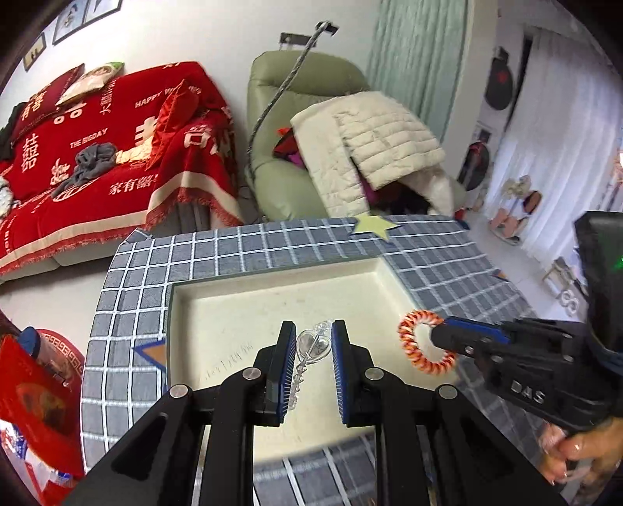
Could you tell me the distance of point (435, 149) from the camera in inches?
27.84

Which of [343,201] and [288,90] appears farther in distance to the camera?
[288,90]

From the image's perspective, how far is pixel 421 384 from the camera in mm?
235

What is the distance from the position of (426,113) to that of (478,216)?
4.963ft

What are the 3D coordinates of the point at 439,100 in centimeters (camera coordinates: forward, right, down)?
(91.9, 66.0, -88.1)

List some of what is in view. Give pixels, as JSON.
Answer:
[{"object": "coil ring", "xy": [423, 343]}]

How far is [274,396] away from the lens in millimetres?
68

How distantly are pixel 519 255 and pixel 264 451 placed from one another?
2.49 m

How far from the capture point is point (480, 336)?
0.426ft

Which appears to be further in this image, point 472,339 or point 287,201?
point 287,201

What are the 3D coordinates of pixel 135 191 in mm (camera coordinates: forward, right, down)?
(694, -678, -286)

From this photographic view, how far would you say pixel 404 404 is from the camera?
2.34 inches

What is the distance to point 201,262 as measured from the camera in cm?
33.5

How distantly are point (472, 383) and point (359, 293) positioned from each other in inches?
8.11

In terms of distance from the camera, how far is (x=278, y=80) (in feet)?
2.94

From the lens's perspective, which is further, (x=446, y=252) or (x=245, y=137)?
(x=245, y=137)

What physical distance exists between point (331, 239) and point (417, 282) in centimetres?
16.2

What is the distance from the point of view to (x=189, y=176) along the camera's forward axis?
69.4 centimetres
